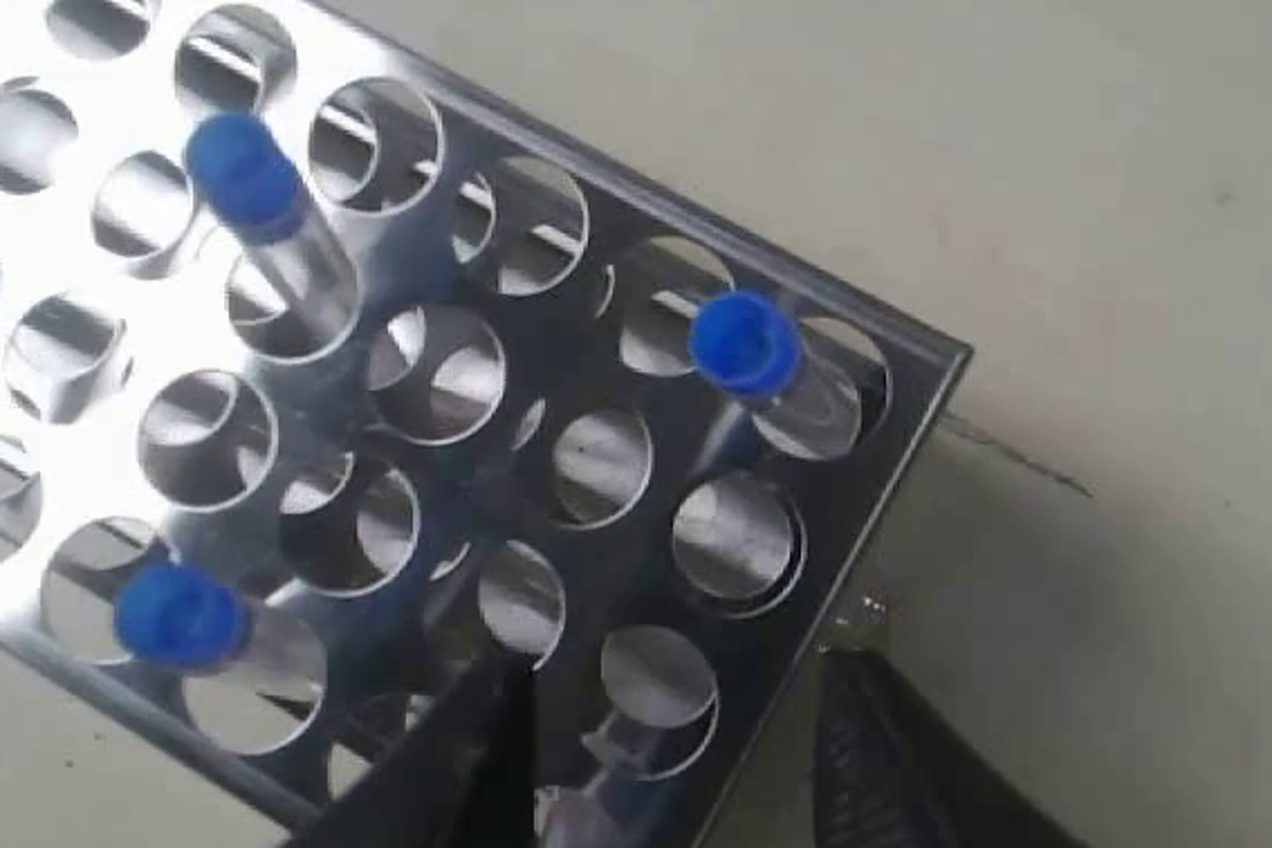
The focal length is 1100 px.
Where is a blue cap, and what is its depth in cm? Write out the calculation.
Pixel: (743, 339)
Endpoints: (705, 306), (784, 385)
Apparent size = sqrt((784 - 705)**2 + (385 - 306)**2) = 112 px
Physical size ~ 1.4 cm
Distance = focal length * physical size / apparent size = 1100 * 1.4 / 112 = 13.8 cm
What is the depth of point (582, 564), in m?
0.161
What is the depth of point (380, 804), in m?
0.083
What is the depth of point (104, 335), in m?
0.177
